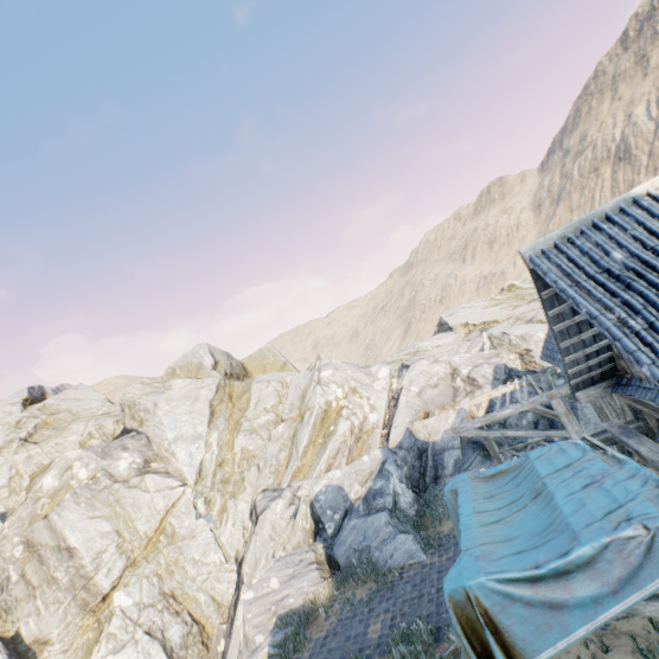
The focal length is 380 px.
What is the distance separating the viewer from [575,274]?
5.20 meters

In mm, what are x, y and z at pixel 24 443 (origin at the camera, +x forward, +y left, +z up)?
(22977, 18634, -6978)

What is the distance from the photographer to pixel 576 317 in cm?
652

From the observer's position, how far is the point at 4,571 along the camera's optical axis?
63.1 ft

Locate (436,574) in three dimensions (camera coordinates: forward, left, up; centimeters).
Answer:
(1052, -292, -667)

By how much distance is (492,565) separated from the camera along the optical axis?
477 centimetres

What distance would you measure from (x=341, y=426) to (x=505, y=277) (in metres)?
67.5

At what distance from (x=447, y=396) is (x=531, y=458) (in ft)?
41.2

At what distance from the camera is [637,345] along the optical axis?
4.36 metres

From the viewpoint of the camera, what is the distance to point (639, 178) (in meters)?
55.0

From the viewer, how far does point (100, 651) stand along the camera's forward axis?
16.8m

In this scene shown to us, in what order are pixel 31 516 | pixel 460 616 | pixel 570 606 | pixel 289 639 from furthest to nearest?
pixel 31 516 → pixel 289 639 → pixel 460 616 → pixel 570 606

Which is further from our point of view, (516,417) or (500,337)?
(500,337)

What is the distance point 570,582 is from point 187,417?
22.4 metres

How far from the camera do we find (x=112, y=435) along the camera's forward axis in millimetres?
24689

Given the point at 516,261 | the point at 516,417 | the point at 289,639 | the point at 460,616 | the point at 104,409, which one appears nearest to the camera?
the point at 460,616

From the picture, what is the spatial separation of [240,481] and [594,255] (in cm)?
2045

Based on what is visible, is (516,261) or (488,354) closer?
(488,354)

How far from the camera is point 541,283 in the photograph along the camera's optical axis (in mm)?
6082

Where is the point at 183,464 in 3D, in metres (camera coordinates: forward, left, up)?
(21.22, 8.20, -7.52)

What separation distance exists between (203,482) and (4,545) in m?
10.6

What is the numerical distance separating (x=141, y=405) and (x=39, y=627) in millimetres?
11406

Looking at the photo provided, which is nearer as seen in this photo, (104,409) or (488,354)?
(488,354)
